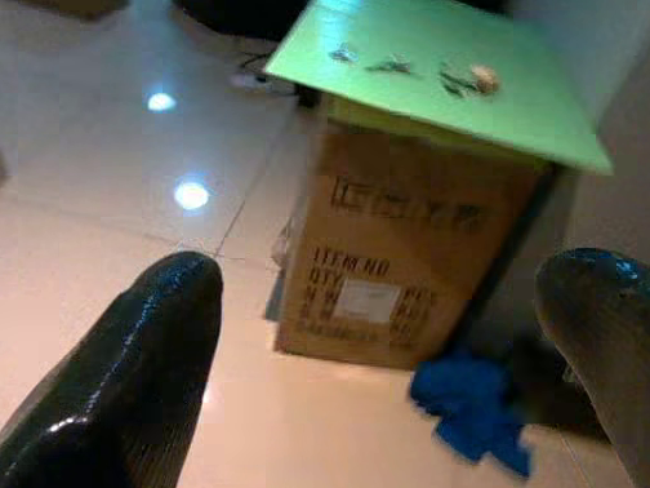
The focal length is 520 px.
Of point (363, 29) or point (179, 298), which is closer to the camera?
point (179, 298)

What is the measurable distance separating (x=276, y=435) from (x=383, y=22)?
2.357ft

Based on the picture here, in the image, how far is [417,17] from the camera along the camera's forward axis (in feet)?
3.043

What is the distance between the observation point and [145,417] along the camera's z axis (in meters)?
0.068

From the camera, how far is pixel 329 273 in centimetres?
85.4

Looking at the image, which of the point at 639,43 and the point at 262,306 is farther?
the point at 262,306

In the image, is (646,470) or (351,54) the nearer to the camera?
(646,470)

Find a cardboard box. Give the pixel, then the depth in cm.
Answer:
[405,251], 81.7 cm

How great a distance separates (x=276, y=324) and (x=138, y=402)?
0.984 metres

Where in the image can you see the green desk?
(542, 122)

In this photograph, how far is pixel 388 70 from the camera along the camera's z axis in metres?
0.723

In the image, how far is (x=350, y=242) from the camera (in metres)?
0.811

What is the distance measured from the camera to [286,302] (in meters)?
0.904

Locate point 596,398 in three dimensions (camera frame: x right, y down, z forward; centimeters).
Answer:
(4.7, 2.6, 8.7)

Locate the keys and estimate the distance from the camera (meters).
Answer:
[390,62], 0.749 meters

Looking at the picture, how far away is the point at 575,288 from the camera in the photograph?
3.47 inches

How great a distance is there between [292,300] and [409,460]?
13.14 inches

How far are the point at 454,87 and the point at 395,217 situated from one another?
0.206 metres

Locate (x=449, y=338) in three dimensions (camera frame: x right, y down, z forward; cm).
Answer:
(23.4, 17.9, 96.5)

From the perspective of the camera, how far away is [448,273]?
33.18 inches

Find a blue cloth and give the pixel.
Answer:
[470, 408]
